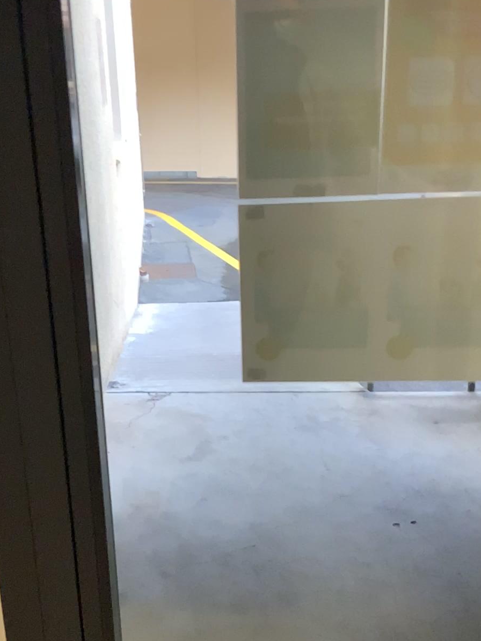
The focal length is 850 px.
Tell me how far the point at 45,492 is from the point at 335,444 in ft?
7.00

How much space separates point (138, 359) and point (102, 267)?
0.54m

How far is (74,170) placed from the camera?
1.30 metres

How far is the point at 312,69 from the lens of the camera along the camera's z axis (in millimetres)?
1285

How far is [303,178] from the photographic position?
1.33m

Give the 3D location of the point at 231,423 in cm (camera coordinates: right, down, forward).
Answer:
(-4, 44, 364)

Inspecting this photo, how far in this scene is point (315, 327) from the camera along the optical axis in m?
1.40

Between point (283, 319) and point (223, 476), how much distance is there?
191cm

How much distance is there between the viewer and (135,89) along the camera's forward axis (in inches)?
141

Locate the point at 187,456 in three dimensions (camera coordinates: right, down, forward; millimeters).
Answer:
(-211, 538, 3358)

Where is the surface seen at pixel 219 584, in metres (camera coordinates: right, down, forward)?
(-0.06, 0.81, 2.57)

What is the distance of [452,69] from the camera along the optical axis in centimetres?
128

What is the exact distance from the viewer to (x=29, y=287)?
1.33 meters

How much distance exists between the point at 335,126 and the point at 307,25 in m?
0.15

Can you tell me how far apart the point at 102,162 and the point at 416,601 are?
220 cm

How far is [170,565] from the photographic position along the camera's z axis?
8.76 feet

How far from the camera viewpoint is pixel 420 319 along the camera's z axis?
4.55 feet
